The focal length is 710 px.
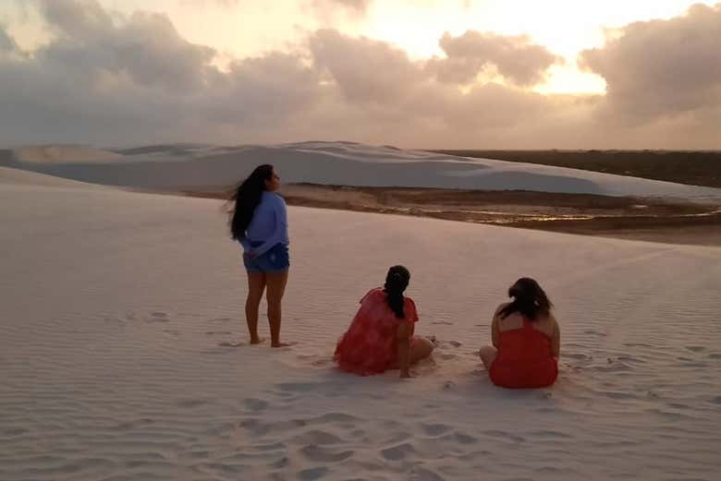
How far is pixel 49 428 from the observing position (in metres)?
4.30

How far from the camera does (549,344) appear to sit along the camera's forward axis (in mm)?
4996

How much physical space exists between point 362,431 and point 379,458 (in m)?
0.39

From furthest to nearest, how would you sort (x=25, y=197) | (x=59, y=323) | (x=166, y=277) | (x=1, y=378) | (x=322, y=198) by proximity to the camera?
(x=322, y=198), (x=25, y=197), (x=166, y=277), (x=59, y=323), (x=1, y=378)

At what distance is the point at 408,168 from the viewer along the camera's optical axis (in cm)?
3862

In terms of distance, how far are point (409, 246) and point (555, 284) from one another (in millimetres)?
3328

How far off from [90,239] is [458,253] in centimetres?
609

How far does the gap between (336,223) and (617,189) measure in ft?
70.5

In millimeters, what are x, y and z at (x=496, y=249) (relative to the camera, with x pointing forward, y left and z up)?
(12438, -2398, -163)

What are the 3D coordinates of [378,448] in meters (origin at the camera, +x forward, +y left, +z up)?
(3.98, -0.10, -1.17)

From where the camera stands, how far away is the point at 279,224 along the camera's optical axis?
19.3ft

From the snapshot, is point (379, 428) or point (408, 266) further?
point (408, 266)

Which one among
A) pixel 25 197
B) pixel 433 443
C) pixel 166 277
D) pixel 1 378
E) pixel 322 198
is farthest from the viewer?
pixel 322 198

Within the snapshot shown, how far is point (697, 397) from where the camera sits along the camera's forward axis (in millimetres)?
4883

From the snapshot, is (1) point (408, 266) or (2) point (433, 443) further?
(1) point (408, 266)

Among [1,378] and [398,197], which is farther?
[398,197]

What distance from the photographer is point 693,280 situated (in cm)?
975

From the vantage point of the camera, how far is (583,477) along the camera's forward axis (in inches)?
144

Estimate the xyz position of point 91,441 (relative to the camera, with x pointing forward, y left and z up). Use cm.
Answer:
(412, 157, -117)

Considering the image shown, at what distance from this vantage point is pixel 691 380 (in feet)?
17.3

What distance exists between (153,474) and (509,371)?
2.51 meters

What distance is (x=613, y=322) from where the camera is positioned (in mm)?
7426

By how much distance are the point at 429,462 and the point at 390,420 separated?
0.63 metres
